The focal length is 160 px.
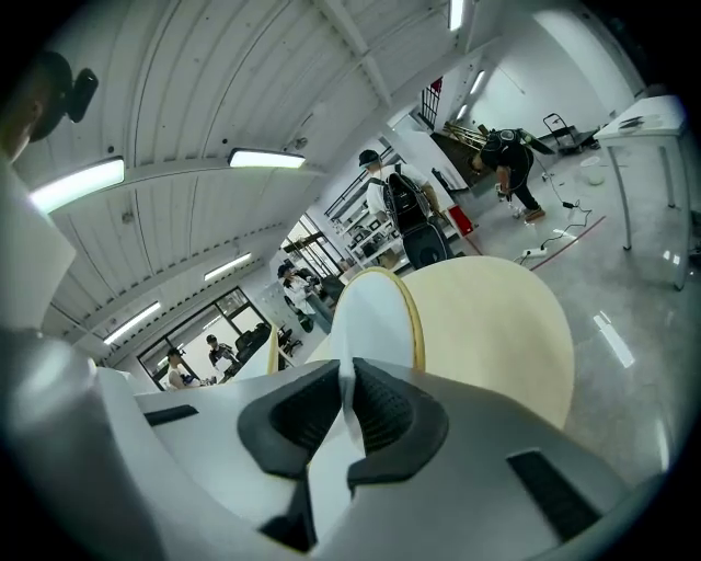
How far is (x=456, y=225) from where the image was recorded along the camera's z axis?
2.451 metres

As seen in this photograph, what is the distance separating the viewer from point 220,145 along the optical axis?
4.259 feet

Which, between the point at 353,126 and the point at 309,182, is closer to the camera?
the point at 353,126

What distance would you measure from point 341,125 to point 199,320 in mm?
5701

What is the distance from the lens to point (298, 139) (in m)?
1.766

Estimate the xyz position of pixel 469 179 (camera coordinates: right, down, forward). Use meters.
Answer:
(3.746, -2.937, 3.928)

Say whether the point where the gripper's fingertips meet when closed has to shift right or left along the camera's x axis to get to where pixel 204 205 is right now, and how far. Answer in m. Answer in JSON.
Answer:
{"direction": "left", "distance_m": 2.027}

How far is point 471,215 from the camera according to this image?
2.914 meters

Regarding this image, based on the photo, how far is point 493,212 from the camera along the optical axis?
229.4cm

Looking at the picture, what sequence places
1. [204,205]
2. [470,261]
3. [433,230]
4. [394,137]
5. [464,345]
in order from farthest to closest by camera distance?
[394,137] → [204,205] → [433,230] → [470,261] → [464,345]

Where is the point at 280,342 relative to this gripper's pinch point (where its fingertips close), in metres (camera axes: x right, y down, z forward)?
(-1.716, 1.715, 3.952)

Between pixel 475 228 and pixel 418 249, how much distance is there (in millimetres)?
2054

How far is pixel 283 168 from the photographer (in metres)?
2.378

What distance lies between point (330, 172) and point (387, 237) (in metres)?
2.019

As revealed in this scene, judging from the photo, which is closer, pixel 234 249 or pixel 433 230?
pixel 433 230

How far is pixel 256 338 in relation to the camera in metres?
2.191

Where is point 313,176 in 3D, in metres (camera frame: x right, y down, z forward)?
(-0.762, -2.344, 3.560)

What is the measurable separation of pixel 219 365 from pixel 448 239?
4373 millimetres

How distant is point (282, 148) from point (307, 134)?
481mm

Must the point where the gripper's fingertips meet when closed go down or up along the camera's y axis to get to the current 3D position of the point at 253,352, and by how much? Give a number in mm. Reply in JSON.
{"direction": "down", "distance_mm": 1044}

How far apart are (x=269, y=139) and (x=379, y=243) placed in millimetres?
2801

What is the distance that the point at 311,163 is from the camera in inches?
118.19

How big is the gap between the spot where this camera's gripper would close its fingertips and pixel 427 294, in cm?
57.9

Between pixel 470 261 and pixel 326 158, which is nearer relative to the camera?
pixel 470 261

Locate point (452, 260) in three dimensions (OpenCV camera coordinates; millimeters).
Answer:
(462, -67, 643)

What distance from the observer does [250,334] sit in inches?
84.91

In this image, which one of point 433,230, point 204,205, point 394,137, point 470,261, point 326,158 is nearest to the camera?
point 470,261
